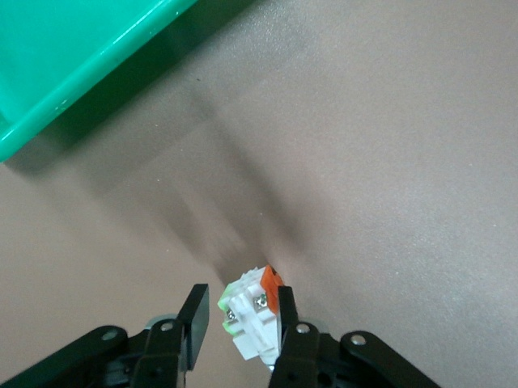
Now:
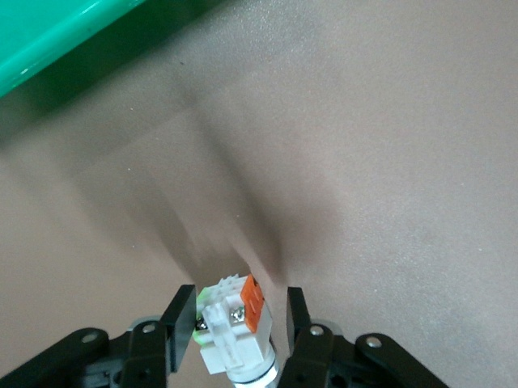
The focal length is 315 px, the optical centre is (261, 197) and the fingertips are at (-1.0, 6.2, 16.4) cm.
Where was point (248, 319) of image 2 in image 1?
[270, 303]
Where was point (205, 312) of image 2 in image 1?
[231, 303]
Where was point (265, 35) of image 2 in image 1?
[272, 46]
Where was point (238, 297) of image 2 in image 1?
[258, 285]
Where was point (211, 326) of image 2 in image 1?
[239, 315]
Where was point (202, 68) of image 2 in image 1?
[217, 82]
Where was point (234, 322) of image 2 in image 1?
[258, 308]
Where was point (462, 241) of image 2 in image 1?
[476, 218]
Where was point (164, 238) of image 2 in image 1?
[193, 241]
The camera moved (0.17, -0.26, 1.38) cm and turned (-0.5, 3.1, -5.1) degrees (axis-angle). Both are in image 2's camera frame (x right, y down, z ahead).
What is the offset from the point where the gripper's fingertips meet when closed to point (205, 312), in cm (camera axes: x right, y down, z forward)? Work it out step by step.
In image 1: (231, 303)
Lens distortion: small
Without the rotation = (231, 303) rotated by (0.5, -3.1, 5.1) degrees = (205, 297)
Shift in y = 297 - 312 = -15 px
Pixels from centre = 297 - 197 = 100 px
Depth = (focal length * move down - pixels from centre * move ahead) / shift = (315 * (-0.26) - 100 * 1.38) / (-15) = (-81.9 - 138) / (-15) = -219.9 / (-15) = 14.7 cm
Right of the camera = (x - centre x) * depth / focal length = (205 - 261) * 14.7 / 315 = -2.6 cm
Down from the camera = (y - centre y) * depth / focal length = (312 - 197) * 14.7 / 315 = 5.4 cm
From the fingertips = (right, down, depth) - fingertips = (-2.6, 5.4, 14.7) - (-1.0, 6.2, 16.4) = (-1.6, -0.8, -1.7) cm
Between the fingers? yes
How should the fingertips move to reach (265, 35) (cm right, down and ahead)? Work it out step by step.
In image 1: (272, 46)
Lens distortion: small
Without the rotation = (272, 46) rotated by (0.5, -3.1, 5.1) degrees = (269, 44)
Shift in y = 44 - 35 = 9 px, too small to triangulate
Depth by eye ≈ 15.4 cm
Right of the camera = (x - centre x) * depth / focal length = (265 - 261) * 15.4 / 315 = 0.2 cm
Down from the camera = (y - centre y) * depth / focal length = (35 - 197) * 15.4 / 315 = -7.9 cm
From the fingertips = (right, down, depth) - fingertips = (0.2, -7.9, 15.4) - (-1.0, 6.2, 16.4) = (1.2, -14.1, -1.0) cm
Between the fingers? no
